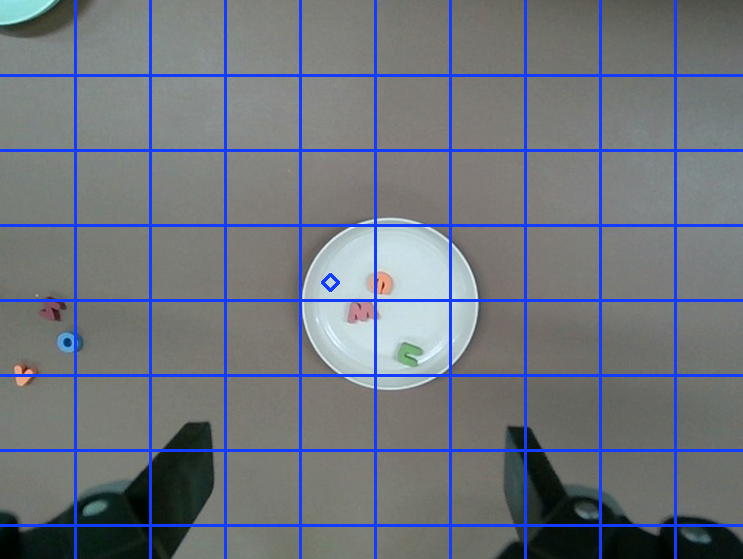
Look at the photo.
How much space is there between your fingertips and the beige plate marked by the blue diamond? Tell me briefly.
About 41.8 centimeters.
